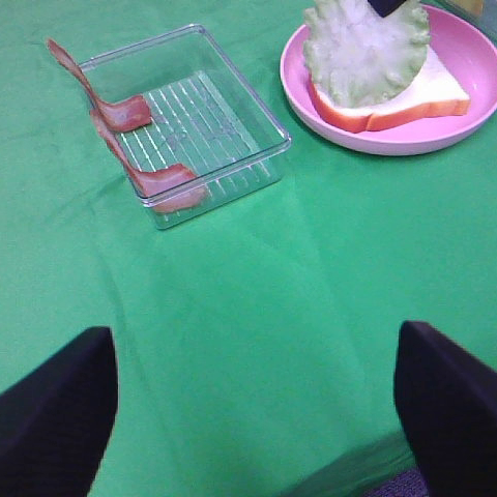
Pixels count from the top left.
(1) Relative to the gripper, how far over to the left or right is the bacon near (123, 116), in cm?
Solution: 12.2 left
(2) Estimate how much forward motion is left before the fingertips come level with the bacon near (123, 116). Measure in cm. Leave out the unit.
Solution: 40.8
